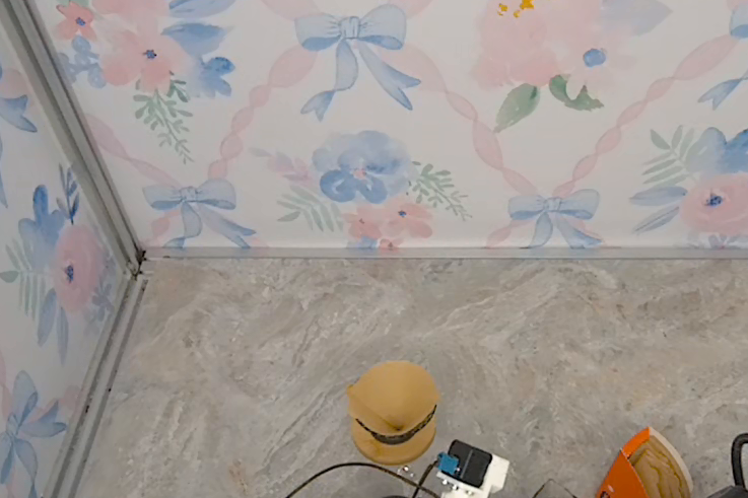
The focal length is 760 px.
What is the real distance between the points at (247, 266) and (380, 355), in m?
0.29
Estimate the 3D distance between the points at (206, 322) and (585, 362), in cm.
57.5
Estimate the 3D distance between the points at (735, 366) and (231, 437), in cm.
72.7
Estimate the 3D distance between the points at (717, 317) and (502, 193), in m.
0.39
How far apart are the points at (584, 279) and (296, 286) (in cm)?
46.1
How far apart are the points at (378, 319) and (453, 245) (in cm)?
20.9
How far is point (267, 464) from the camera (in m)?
1.00
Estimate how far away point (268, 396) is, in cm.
106.9
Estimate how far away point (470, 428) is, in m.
1.04
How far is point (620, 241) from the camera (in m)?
1.28
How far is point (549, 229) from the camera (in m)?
1.26
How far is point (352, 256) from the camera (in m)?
1.26
